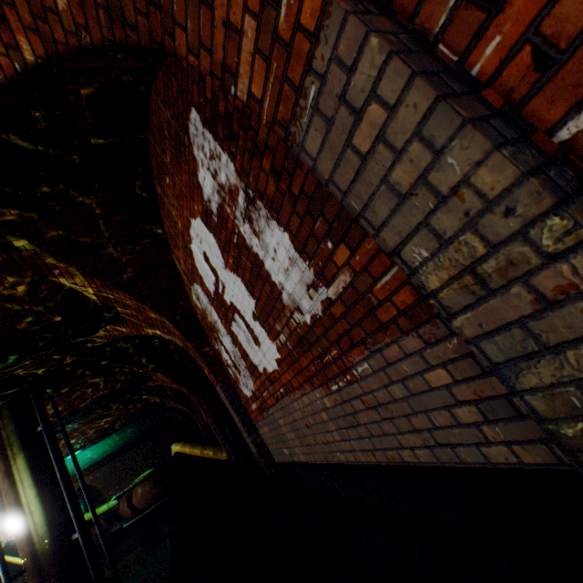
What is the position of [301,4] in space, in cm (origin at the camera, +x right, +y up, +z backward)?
(3, 88, -89)

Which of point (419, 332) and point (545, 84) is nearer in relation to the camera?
point (545, 84)

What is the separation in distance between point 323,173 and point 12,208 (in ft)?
12.8

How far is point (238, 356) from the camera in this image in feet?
13.3

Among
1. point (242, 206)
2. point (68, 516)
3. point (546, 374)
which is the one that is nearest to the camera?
point (546, 374)

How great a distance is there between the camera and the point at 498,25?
652 millimetres

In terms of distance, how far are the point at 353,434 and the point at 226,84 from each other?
2325 mm

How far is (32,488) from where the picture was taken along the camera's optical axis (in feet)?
18.1

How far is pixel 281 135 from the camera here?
1.21 metres

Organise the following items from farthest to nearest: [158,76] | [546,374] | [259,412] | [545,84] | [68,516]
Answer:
[68,516], [259,412], [158,76], [546,374], [545,84]

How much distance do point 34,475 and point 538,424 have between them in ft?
26.5

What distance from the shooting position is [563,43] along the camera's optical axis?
588 mm

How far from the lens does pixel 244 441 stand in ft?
28.0

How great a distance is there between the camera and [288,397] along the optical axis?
3039 mm

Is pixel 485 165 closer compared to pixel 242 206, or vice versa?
pixel 485 165

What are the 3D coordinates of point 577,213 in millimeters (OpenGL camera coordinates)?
(618, 169, -631)

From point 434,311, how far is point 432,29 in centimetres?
90

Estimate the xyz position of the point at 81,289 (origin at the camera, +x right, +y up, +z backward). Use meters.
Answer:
(-3.29, 0.04, -4.56)

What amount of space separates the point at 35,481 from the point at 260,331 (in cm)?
620

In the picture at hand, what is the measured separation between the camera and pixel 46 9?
166 centimetres

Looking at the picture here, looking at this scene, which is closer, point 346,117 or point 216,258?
point 346,117

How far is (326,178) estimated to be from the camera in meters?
1.11

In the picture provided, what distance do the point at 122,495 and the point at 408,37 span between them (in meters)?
16.6
